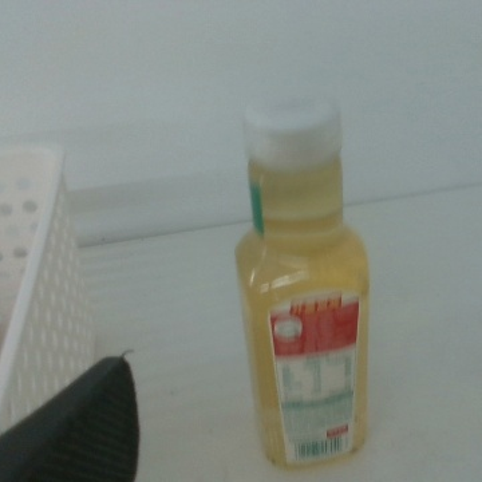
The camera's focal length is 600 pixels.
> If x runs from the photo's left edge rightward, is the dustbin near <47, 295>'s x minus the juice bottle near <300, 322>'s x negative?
Yes
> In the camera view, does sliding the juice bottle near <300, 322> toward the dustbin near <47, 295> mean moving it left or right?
Left
